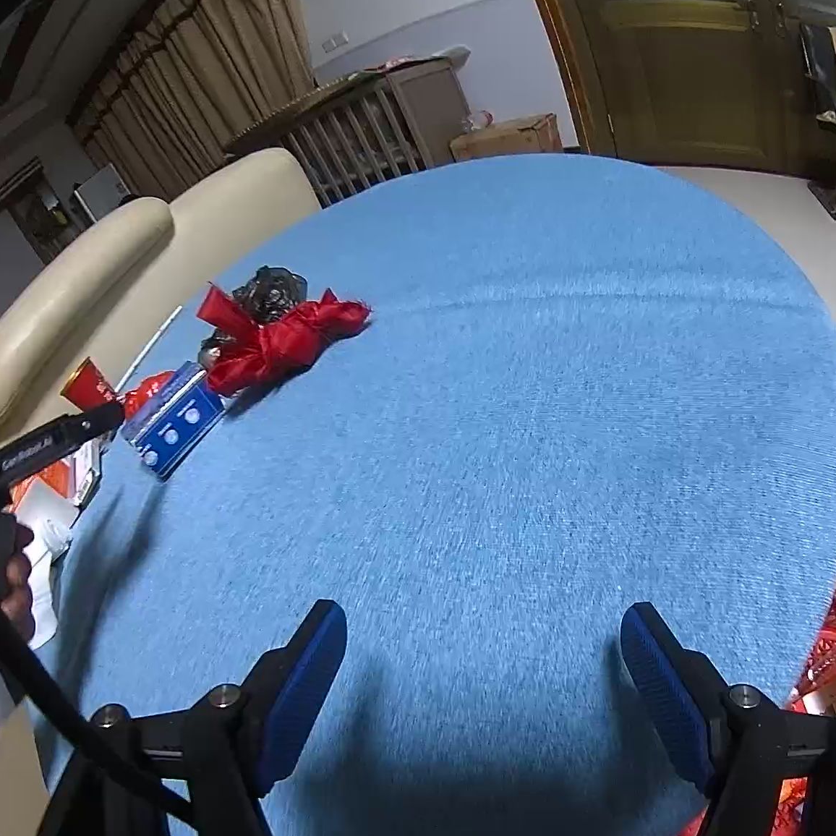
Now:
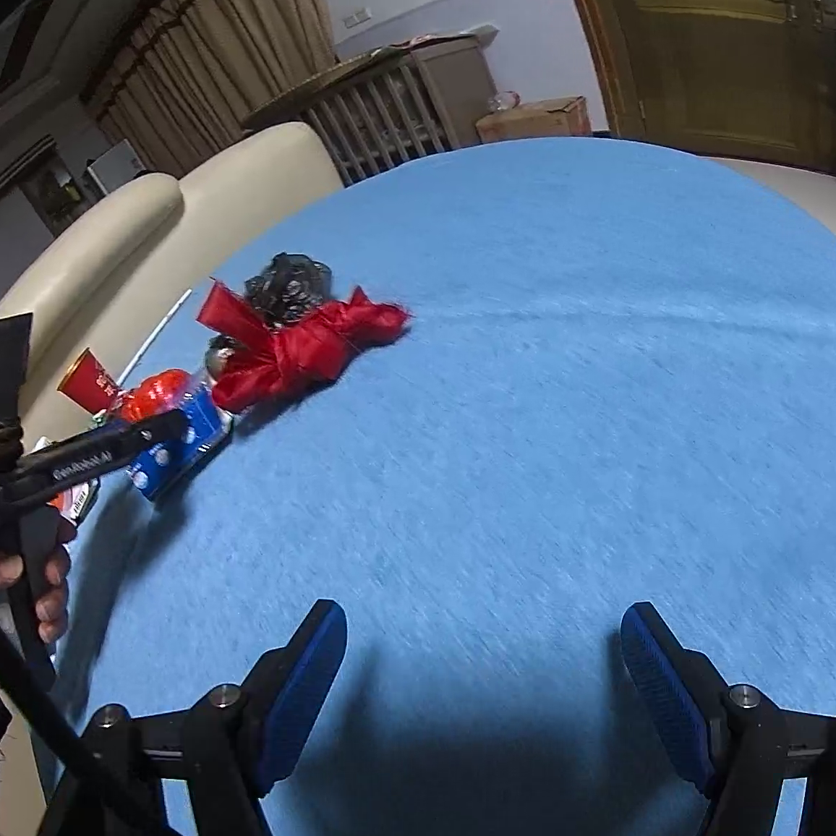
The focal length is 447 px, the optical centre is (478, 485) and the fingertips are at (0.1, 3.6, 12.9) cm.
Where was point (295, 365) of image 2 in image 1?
[277, 353]
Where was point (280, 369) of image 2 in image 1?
[265, 356]
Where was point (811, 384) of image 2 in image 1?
[700, 335]
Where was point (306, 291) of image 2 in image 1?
[285, 298]
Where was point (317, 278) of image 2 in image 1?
[295, 288]
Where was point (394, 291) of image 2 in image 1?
[359, 293]
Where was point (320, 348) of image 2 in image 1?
[297, 339]
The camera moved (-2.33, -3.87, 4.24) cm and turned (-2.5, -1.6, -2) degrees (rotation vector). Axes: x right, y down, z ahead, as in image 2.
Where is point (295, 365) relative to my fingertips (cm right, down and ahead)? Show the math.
Match in image 1: (277, 353)
Lens distortion: too large to triangulate
Depth: about 23.1 cm
Right of the camera: about -10.4 cm
Down from the camera: about -6.8 cm
From the fingertips = (right, down, depth) - fingertips = (-10.4, -6.8, 23.1) - (0.1, 3.6, 12.9) = (-10.5, -10.4, 10.2) cm
Between the fingers? no
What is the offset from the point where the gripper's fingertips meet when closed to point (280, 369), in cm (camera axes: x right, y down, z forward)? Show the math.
Match in image 1: (265, 356)
Lens distortion: too large to triangulate
Depth: about 22.7 cm
Right of the camera: about -11.1 cm
Down from the camera: about -6.5 cm
From the fingertips = (right, down, depth) - fingertips = (-11.1, -6.5, 22.7) - (0.1, 3.6, 12.9) = (-11.2, -10.1, 9.8) cm
Between the fingers? no
